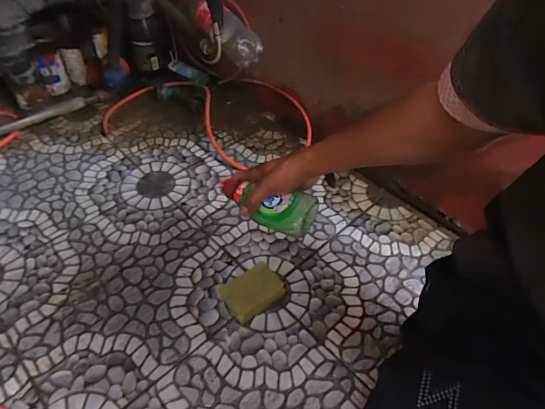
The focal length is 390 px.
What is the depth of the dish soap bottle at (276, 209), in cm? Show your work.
Edge pixels: (222, 189), (318, 208)
Real span ~ 15.5 cm
Span in the image = sqrt((318 - 222)**2 + (208 - 189)**2) = 98 px
Distance = focal length * real span / span in the image = 390 * 15.5 / 98 = 61.7 cm
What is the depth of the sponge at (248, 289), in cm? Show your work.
Edge pixels: (228, 308), (278, 274)
Real span ~ 11.4 cm
Span in the image = sqrt((278 - 228)**2 + (308 - 274)**2) = 60 px
Distance = focal length * real span / span in the image = 390 * 11.4 / 60 = 74.1 cm
